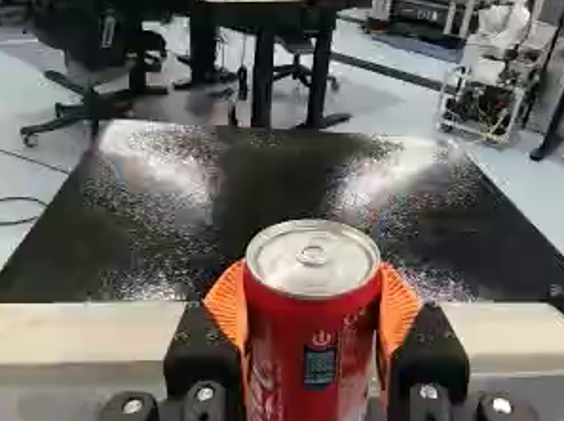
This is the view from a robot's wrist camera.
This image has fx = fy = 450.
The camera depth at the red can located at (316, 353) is 17.2 centimetres.
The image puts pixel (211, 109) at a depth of 298.5 centimetres.
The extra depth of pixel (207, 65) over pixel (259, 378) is 328.0 centimetres.
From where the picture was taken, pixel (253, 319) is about 17.1 centimetres away.
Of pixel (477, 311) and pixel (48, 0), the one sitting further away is pixel (48, 0).
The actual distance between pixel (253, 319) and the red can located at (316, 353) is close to 2.7 centimetres.
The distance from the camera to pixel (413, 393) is 12.4 centimetres.
